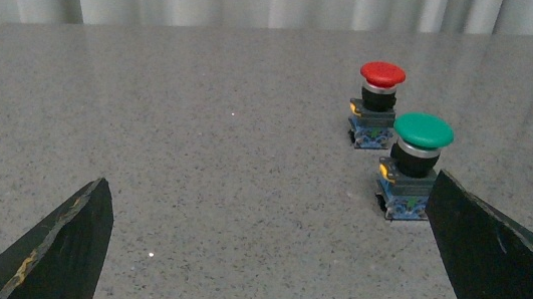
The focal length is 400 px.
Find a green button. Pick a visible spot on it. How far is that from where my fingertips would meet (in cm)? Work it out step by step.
Where the fingertips would meet: at (268, 176), depth: about 10.2 cm
Green button: at (425, 130), depth: about 26.5 cm
Ahead = object depth - fingertip depth = 26.5 - 10.2 = 16.3 cm
Right of the fingertips: about 12.1 cm
Down from the fingertips: about -0.1 cm
Total distance = sqrt(ahead^2 + right^2 + down^2) = sqrt(16.3^2 + 12.1^2 + (-0.1)^2) = 20.3 cm
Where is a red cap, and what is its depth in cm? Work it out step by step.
Pixel: (380, 73)
Edges: (361, 74), (405, 74)
Apparent size = 405 - 361 = 44 px
Real size: about 3.6 cm
Depth = focal length * real size / apparent size = 400 * 3.6 / 44 = 32.7 cm
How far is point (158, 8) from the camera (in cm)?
68.3
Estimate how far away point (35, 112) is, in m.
0.431
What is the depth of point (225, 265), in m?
0.260
